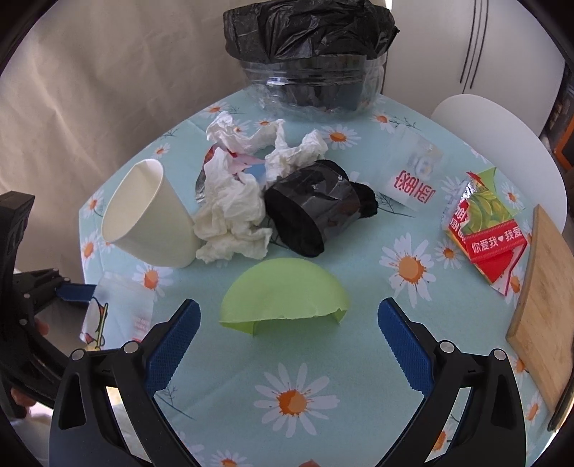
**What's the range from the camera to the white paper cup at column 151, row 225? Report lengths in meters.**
0.138 m

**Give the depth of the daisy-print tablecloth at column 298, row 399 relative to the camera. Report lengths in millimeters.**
140 mm

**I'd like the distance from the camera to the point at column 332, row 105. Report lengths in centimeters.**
25.4 cm

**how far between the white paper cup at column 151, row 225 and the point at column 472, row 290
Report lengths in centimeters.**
29.1 cm

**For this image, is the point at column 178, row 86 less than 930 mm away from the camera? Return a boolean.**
true

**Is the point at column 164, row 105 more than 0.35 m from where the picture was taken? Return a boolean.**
true

